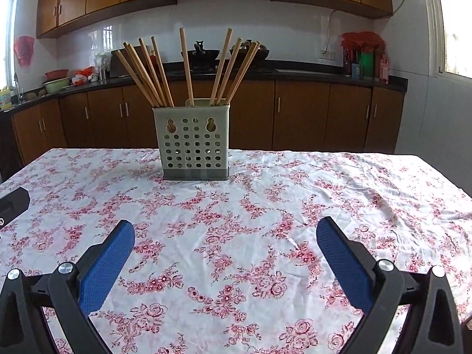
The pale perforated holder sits 14.7 inches from the camera.
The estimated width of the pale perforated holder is 5.0 inches.
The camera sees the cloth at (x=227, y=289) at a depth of 8.0 inches.
